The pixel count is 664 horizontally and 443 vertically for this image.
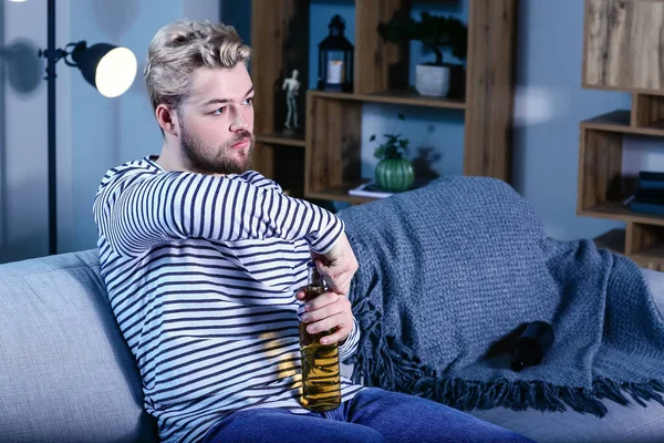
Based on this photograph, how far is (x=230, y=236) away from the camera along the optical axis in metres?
1.47

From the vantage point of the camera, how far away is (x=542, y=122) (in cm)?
355

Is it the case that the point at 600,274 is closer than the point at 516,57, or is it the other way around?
the point at 600,274

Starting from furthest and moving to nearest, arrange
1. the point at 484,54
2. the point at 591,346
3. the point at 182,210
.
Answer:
1. the point at 484,54
2. the point at 591,346
3. the point at 182,210

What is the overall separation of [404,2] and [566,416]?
200 cm

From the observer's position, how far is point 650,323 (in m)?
2.30

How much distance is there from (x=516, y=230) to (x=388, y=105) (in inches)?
59.9

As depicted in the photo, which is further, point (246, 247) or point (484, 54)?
point (484, 54)

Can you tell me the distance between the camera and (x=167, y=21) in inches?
143

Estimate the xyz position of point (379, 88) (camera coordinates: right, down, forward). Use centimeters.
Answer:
(16, -46, 363)

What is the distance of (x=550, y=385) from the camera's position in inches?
82.4

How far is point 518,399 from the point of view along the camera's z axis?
2.06 meters

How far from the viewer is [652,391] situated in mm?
2105

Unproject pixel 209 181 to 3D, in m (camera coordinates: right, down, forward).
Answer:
(-0.17, -0.06, 1.45)

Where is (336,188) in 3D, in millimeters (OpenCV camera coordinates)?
(18, -116, 3736)

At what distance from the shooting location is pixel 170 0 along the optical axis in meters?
3.60

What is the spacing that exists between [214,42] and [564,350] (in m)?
1.10

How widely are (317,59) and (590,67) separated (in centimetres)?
122

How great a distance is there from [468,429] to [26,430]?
67 cm

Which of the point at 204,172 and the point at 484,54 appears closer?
the point at 204,172

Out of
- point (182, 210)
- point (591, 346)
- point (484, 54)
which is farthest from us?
point (484, 54)

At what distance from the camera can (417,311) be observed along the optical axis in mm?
2166

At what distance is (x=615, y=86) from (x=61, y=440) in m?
2.02
